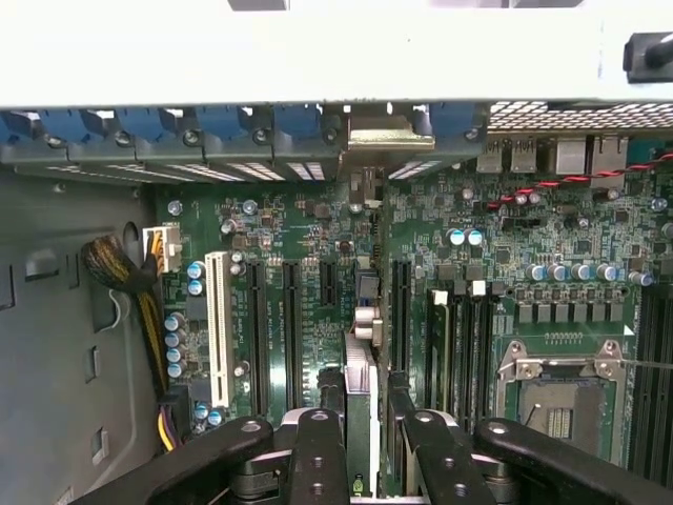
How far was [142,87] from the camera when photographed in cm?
7.8

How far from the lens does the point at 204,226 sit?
23.0 centimetres

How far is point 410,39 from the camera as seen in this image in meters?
0.078

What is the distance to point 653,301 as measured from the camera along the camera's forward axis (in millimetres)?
232

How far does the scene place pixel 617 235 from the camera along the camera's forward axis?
0.760ft

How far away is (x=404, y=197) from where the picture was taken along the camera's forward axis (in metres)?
0.229

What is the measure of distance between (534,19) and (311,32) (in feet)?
0.139

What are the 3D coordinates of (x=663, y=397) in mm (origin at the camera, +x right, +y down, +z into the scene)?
(193, 82, 241)

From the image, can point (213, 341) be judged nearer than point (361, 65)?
No

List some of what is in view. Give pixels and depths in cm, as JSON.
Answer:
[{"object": "empty CPU socket", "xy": [557, 395], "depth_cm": 24.0}, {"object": "green motherboard", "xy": [317, 233], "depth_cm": 23.1}]

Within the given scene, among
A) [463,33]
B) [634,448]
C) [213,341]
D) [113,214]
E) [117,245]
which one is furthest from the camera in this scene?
[634,448]

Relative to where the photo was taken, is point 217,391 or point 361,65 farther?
point 217,391

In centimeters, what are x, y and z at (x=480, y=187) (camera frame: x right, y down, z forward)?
(8.0, -3.9, 22.8)

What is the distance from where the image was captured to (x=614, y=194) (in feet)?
0.714

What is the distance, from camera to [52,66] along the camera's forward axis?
0.252 ft

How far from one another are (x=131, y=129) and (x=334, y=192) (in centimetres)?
13.1

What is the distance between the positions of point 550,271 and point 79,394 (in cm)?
24.0

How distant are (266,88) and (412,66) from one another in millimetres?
28
